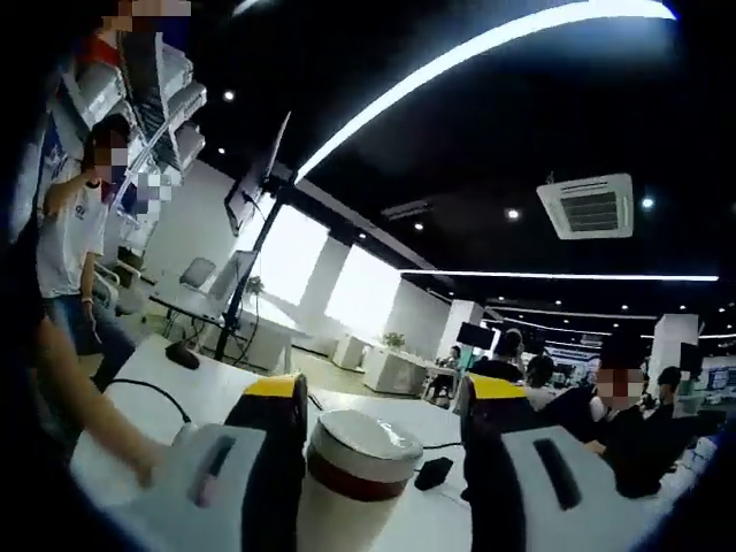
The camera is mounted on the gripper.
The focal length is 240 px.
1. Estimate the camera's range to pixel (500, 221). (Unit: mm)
Roughly 3088mm
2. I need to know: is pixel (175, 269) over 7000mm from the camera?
No
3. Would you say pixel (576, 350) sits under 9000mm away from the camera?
Yes
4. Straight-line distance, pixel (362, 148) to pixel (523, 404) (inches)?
Roughly 127in
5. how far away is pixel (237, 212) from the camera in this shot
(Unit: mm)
Roughly 628mm
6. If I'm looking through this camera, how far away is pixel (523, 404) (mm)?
Roughly 70mm
